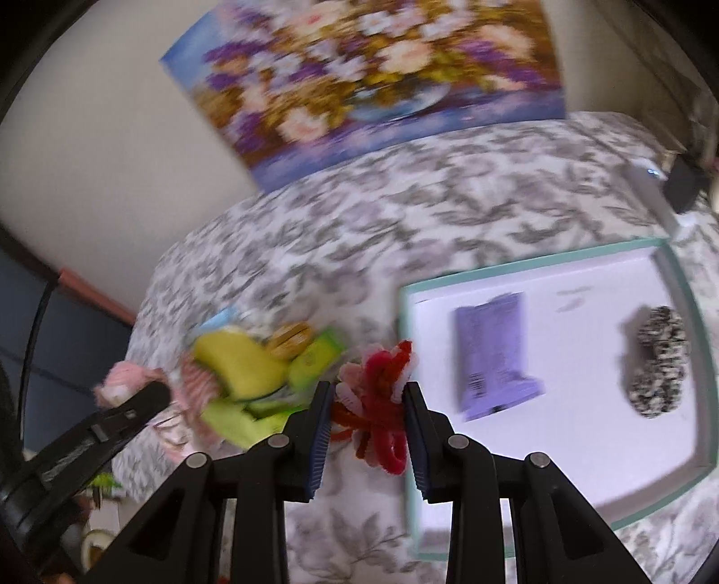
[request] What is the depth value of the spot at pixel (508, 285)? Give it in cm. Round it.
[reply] 23
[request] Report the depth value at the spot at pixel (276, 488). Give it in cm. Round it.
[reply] 6
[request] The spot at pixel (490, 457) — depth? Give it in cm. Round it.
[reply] 7
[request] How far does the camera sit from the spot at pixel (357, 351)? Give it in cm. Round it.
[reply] 27
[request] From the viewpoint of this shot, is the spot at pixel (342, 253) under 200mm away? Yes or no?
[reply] No.
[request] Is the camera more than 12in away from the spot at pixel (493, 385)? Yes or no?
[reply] No.
